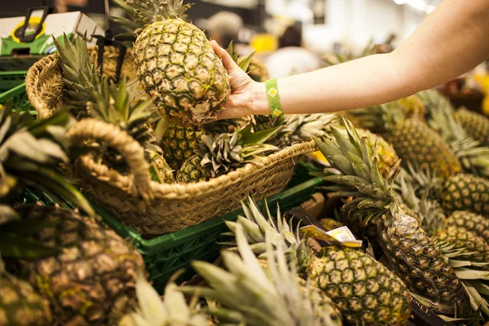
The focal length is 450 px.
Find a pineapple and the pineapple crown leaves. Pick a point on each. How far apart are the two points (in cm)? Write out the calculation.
Pineapple: at (390, 221), depth ≈ 69.0 cm
Pineapple crown leaves: at (358, 174), depth ≈ 69.7 cm
Offset in the image plane ≈ 8.7 cm
Depth offset = 69.7 - 69.0 = 0.7 cm
Straight-line distance = √(offset in the image plane² + depth offset²) = √(8.7² + 0.7²) = 8.7 cm
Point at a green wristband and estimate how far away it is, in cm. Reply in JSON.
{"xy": [273, 98], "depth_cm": 66.2}
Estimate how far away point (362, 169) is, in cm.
69.3
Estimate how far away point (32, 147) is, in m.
0.44
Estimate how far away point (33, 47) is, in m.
0.80
